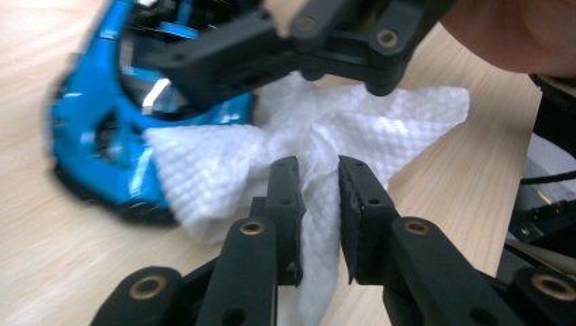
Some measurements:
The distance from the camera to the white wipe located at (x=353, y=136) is ten centimetres.
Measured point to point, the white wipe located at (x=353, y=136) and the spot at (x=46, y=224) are eleven centimetres apart.
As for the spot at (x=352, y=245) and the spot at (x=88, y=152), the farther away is the spot at (x=88, y=152).
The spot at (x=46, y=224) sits ten centimetres from the camera.
